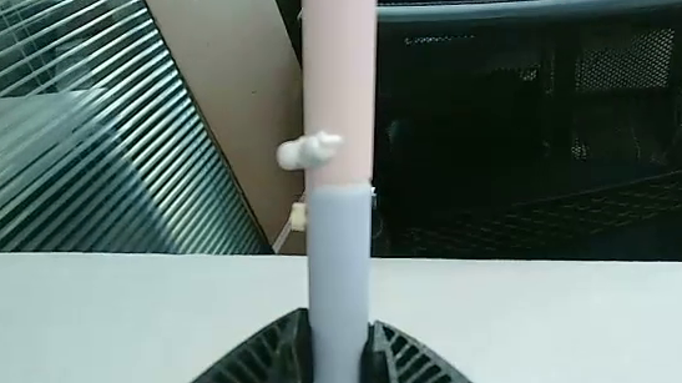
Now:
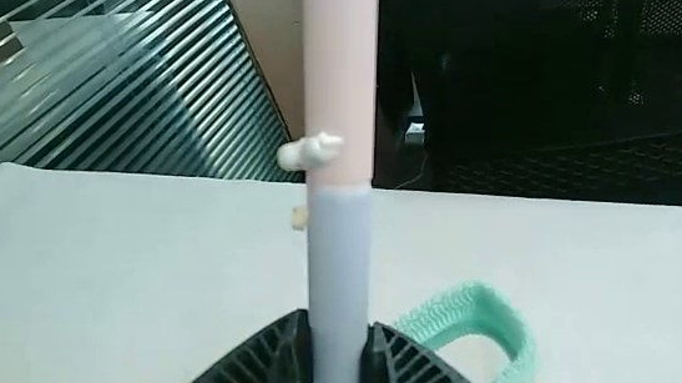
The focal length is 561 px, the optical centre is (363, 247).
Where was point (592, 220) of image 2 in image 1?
[539, 278]
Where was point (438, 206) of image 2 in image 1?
[392, 270]
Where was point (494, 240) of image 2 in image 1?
[447, 302]
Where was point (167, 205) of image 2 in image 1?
[123, 280]
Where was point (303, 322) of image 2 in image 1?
on the gripper
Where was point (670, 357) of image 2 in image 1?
out of view
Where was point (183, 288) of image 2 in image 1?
[139, 367]
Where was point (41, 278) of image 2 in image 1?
out of view
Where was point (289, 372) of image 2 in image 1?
on the gripper
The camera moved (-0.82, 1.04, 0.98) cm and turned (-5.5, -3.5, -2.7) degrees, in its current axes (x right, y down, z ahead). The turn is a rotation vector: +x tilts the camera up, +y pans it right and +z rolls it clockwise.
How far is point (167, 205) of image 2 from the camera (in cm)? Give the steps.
In image 1: (123, 280)
Lens distortion: small
Corrected for the turn = (123, 280) rotated by (5.5, 3.5, 2.7) degrees = (163, 216)
Parallax in y = 216 - 205 = 11 px
Pixels from centre = 216 - 247 = -31 px
Depth = (focal length * move down - pixels from centre * move ahead) / parallax = (561 * 1.04 - (-31) * 0.98) / 11 = (583.44 - (-30.38)) / 11 = 613.82 / 11 = 55.8 cm
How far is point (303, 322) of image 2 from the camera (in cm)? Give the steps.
In image 1: it moves with the camera, so can't triangulate
Estimated depth ≈ 13.0 cm
